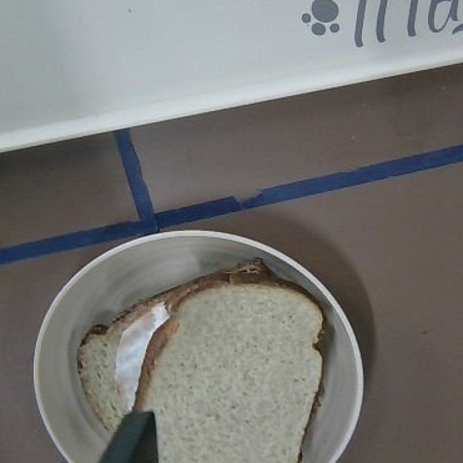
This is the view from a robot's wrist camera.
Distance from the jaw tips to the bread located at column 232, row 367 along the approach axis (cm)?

17.6 cm

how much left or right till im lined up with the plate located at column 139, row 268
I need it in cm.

10.2 cm left

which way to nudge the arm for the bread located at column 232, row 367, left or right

left

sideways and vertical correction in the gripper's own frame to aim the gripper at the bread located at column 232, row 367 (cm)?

4.4 cm left, 5.3 cm down

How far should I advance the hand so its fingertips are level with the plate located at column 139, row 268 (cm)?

19.1 cm

